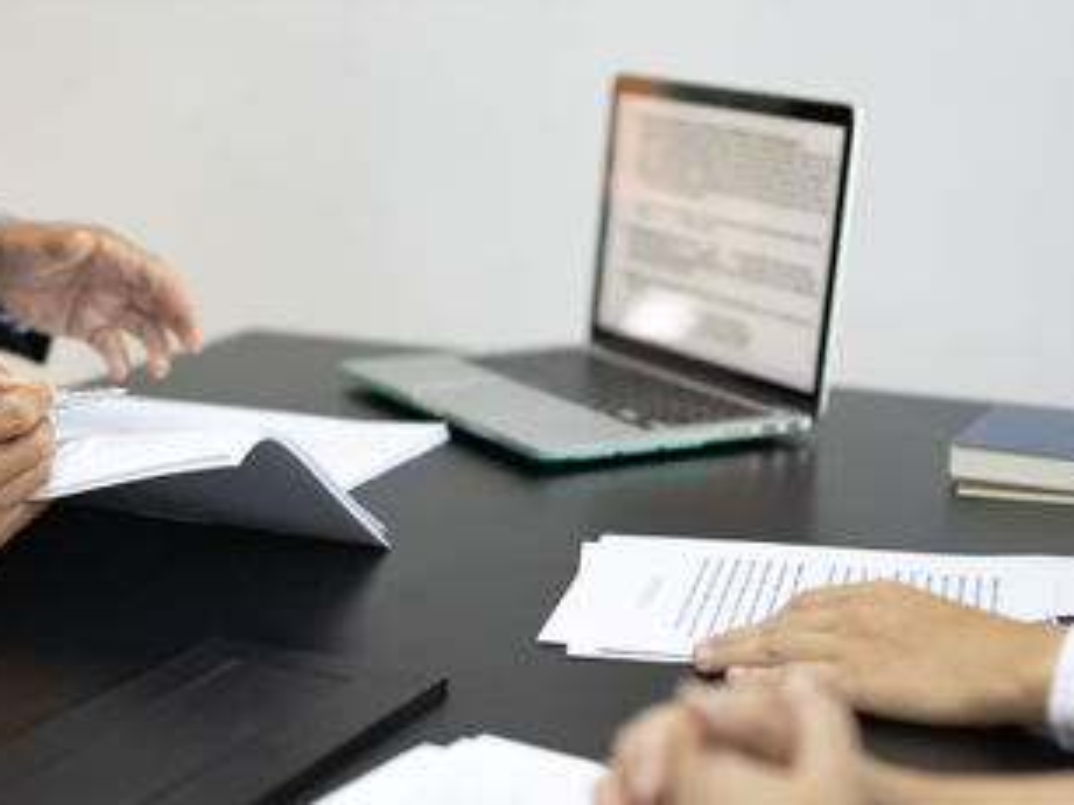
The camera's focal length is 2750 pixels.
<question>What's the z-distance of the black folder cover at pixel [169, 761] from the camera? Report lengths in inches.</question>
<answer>It's about 47.1 inches away.</answer>
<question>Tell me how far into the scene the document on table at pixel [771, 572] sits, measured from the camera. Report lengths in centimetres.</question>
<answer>Approximately 143.8 centimetres.</answer>
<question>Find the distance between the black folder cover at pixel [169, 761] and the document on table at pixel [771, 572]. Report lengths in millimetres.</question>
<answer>My estimate is 392 millimetres.</answer>
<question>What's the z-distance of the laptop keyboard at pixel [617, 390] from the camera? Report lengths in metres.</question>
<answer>It's about 1.789 metres away.</answer>
